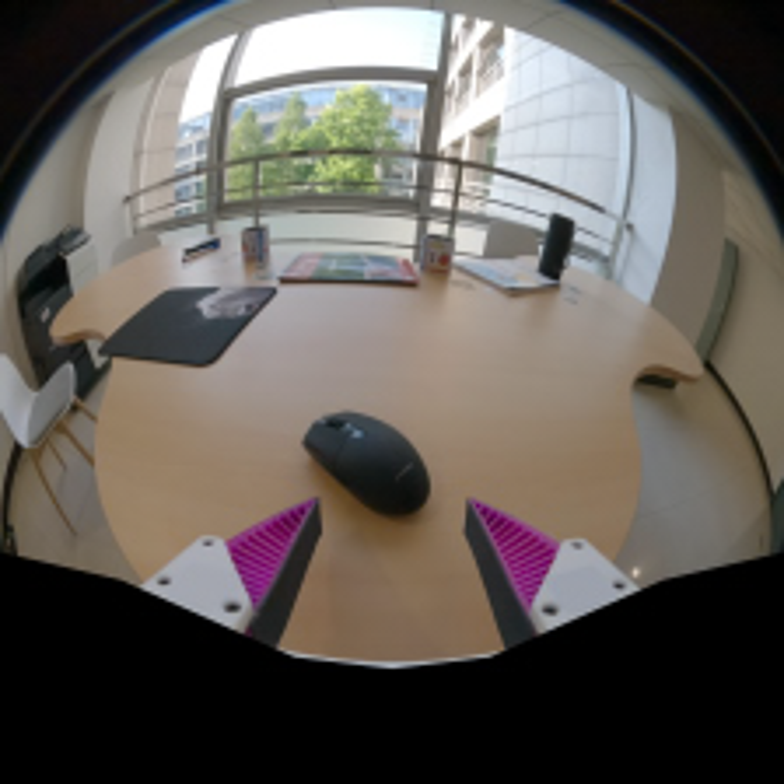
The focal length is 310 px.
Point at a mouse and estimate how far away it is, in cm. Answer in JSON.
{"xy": [372, 460], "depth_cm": 21.0}
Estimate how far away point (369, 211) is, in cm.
171.8
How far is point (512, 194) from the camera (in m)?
1.58
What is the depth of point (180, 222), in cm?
166.4
